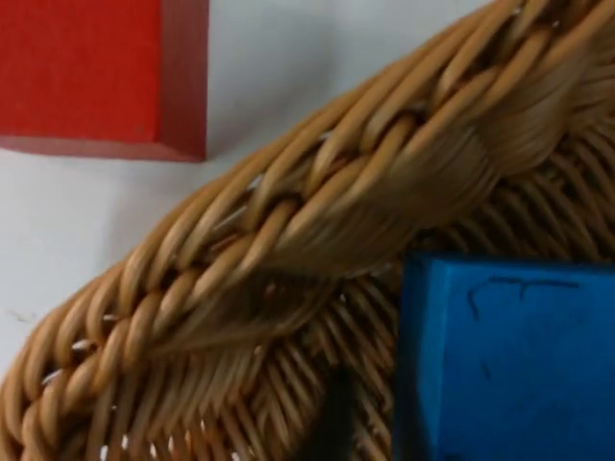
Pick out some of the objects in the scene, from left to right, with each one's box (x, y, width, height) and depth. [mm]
- brown wicker basket: [0, 0, 615, 461]; 119 mm
- red block: [0, 0, 209, 160]; 108 mm
- blue block: [394, 255, 221, 206]; 89 mm

